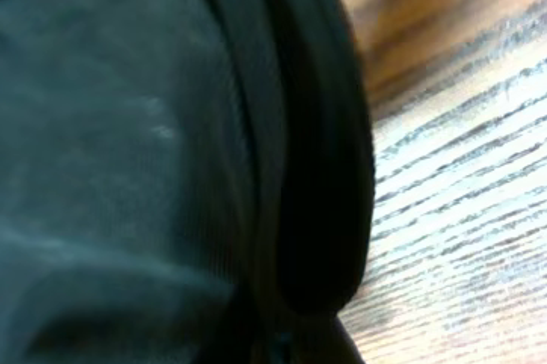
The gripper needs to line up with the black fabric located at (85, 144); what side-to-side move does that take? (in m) Close to 0.042 meters left.
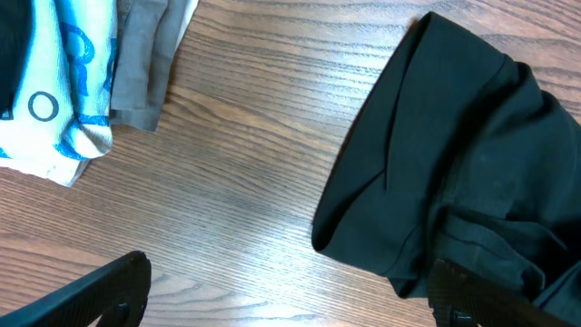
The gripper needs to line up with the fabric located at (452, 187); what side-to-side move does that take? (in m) Close to 0.129 meters right.
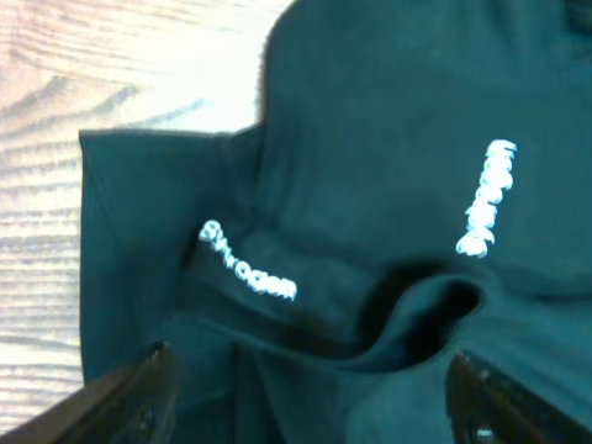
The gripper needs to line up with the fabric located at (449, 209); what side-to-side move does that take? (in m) Close to 0.072 meters right.
